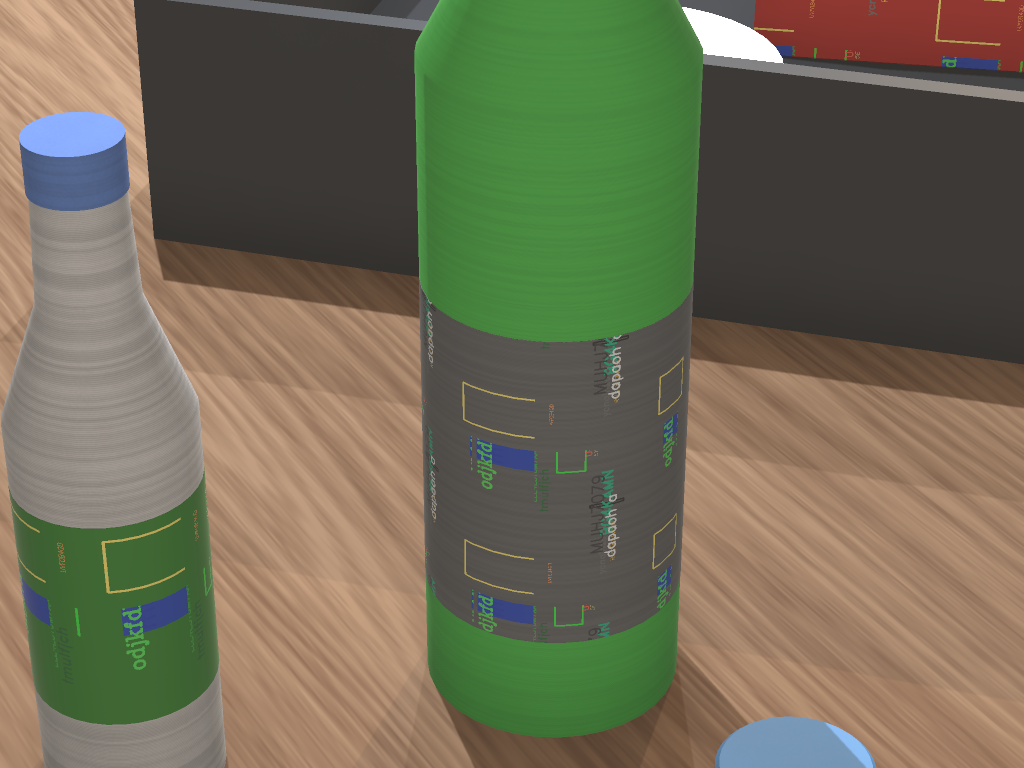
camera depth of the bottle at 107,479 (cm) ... 72.7
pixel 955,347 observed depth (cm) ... 104.7
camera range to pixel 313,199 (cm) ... 110.3
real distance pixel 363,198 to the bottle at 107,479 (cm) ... 38.8
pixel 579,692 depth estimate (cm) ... 82.3
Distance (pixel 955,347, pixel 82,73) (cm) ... 50.8
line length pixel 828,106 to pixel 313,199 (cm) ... 24.1
